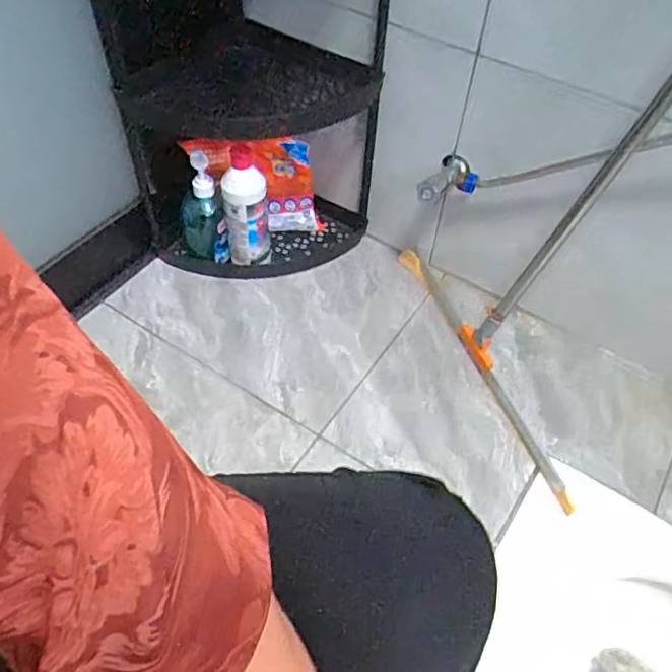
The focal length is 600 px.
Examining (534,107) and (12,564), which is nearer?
(12,564)

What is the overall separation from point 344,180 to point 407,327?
248 mm

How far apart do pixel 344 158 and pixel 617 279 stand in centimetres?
42.3

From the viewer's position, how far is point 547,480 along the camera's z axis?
0.75 metres

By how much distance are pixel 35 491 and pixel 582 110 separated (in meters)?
0.80

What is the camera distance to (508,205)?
812 mm

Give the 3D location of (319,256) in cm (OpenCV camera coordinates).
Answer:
(-2.8, -13.4, 100.2)

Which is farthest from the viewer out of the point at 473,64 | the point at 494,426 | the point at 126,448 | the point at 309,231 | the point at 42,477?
the point at 309,231

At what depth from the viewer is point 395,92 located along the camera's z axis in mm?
890

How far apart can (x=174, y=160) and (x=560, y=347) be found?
0.62 meters

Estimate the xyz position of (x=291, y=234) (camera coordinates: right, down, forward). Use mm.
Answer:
(-73, -167, 985)

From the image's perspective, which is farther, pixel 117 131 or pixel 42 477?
pixel 117 131

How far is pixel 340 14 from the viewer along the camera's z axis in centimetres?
77.7

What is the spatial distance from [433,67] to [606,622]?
754mm

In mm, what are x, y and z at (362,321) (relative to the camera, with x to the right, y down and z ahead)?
(41, -22, 906)

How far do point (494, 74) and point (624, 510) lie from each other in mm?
559

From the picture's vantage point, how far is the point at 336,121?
32.08 inches

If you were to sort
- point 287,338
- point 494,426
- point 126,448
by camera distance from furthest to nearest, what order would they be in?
point 287,338 > point 494,426 > point 126,448

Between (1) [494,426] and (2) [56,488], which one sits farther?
(1) [494,426]

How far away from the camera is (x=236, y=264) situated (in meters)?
0.92

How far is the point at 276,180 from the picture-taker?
0.93 m

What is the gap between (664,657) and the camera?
736 mm

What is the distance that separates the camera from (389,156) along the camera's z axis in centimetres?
104.5
